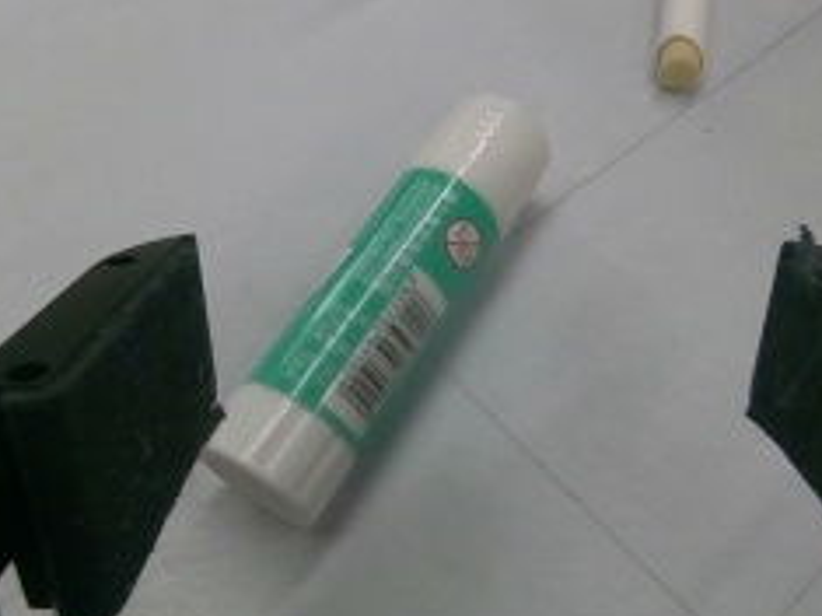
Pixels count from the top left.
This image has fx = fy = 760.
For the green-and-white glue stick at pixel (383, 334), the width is 2.2 cm.
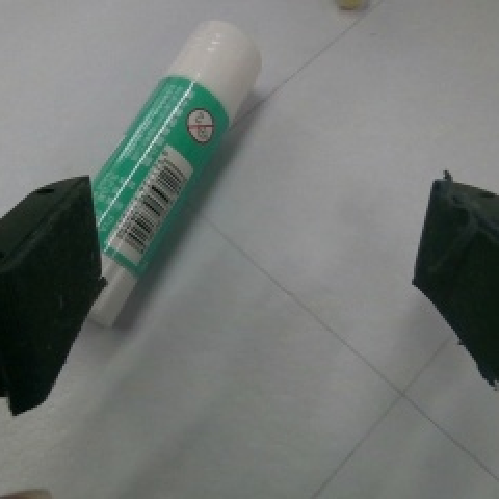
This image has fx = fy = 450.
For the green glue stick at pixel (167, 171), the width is 2.3 cm.
